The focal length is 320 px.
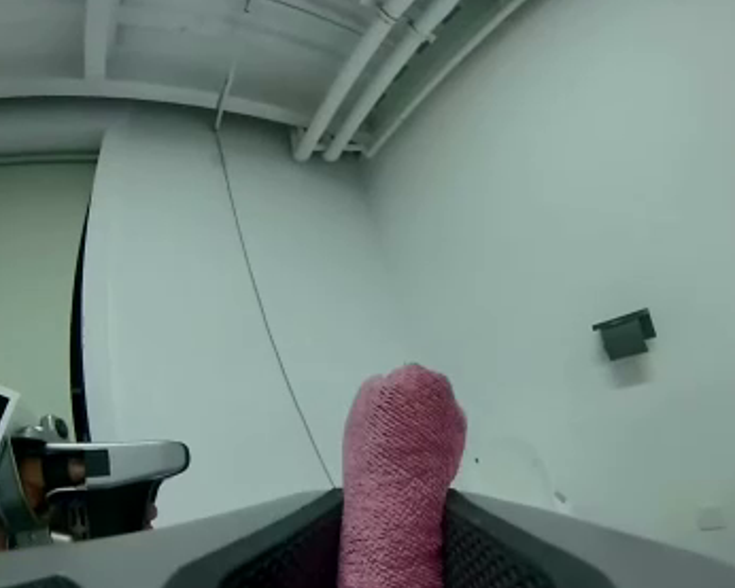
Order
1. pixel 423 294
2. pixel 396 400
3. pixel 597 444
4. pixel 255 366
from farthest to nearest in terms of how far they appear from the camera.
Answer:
pixel 423 294
pixel 255 366
pixel 597 444
pixel 396 400

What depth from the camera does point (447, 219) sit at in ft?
4.99

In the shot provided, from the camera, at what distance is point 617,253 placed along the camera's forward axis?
88.0 centimetres

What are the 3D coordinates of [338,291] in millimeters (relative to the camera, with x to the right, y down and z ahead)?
(-147, -12, 1641)

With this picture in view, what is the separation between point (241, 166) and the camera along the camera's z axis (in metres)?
1.65

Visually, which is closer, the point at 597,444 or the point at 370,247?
the point at 597,444

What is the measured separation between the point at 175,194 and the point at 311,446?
4.261ft

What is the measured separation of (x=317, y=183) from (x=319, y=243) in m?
0.42

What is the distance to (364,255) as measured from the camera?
6.023 ft

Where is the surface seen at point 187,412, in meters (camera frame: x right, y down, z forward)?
(-0.673, 0.420, 1.060)

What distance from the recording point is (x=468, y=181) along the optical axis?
4.637ft

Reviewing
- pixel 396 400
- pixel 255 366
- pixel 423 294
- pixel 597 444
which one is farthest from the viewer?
pixel 423 294

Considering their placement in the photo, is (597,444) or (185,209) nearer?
(597,444)

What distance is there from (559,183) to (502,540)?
1.29 meters

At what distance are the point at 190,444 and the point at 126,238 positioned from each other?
2.871ft

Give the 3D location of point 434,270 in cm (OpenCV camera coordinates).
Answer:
(33.4, -12.1, 159.1)

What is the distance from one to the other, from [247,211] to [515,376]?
145.5 centimetres

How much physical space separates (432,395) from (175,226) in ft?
5.10

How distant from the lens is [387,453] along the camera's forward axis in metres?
0.08

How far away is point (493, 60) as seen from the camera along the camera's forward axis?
127.5 centimetres

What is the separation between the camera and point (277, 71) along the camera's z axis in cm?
162.6

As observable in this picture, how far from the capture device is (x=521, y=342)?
1177mm
